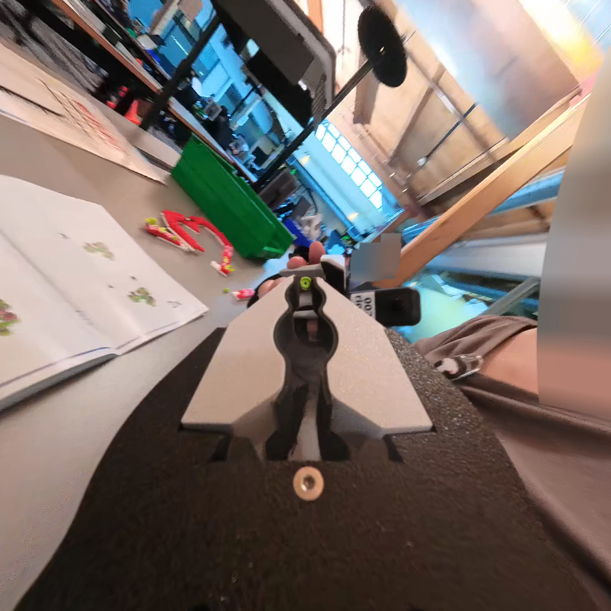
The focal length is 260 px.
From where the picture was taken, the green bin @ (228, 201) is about 57 cm away.
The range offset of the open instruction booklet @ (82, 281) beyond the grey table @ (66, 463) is 7 cm.
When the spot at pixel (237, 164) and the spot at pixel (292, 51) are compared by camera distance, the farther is the spot at pixel (237, 164).
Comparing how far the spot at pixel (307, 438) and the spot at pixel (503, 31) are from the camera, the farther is the spot at pixel (503, 31).
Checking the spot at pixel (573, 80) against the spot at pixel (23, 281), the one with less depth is the spot at pixel (23, 281).
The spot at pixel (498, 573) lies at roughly 4 cm from the camera.
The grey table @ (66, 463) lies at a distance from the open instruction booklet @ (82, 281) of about 13 cm.
